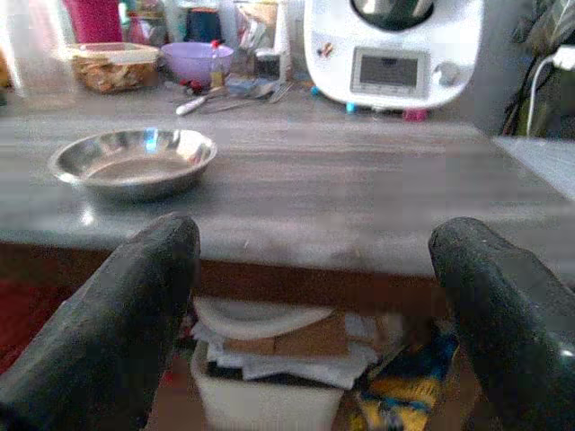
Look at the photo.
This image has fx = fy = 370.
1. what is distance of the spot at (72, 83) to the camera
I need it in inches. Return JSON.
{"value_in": 21.3}
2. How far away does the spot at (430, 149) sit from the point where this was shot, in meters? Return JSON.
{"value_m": 0.462}
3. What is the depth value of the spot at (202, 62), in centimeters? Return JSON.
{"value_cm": 66.1}
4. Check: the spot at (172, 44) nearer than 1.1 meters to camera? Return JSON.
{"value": true}
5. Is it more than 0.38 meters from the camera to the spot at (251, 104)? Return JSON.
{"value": true}
